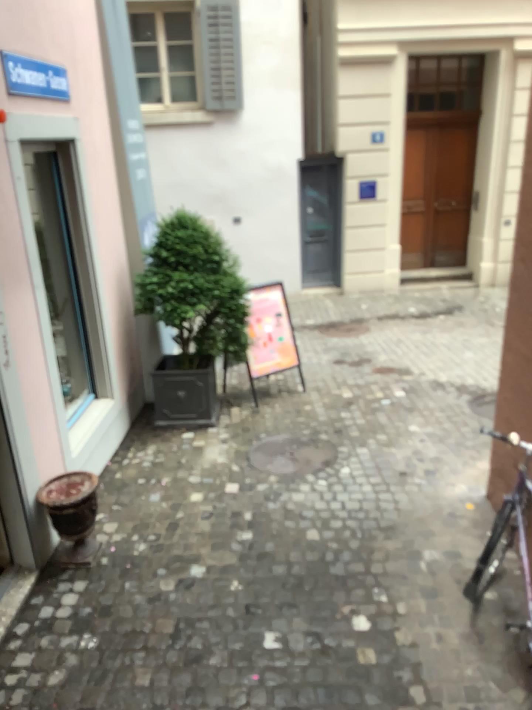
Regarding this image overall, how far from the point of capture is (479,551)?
3.33 m

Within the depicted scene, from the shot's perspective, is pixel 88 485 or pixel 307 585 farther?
pixel 88 485

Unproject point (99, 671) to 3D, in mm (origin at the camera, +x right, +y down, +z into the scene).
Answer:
(-781, 1531, 2762)

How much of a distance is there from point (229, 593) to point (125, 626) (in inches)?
22.4

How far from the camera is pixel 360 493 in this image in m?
4.03

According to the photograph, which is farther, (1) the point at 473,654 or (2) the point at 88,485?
(2) the point at 88,485

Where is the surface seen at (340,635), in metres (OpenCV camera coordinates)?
(0.38, 1.42, 2.89)

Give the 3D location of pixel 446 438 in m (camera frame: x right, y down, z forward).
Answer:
(1.48, 0.74, 4.77)

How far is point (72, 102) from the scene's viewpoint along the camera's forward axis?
13.5 feet

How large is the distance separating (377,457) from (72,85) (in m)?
3.50

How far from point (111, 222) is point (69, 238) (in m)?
0.58

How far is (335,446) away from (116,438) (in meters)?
1.81

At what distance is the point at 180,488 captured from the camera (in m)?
4.23

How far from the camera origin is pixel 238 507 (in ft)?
12.9

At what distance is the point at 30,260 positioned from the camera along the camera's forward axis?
11.0 feet

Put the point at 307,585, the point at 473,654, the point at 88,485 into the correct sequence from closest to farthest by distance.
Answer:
the point at 473,654 < the point at 307,585 < the point at 88,485

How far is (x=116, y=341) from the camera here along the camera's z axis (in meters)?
4.93

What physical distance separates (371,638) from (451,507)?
1.25 metres

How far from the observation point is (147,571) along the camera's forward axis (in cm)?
340

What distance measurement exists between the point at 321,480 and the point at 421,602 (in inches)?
50.5

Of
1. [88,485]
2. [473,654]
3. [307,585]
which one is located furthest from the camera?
[88,485]

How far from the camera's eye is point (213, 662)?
278cm
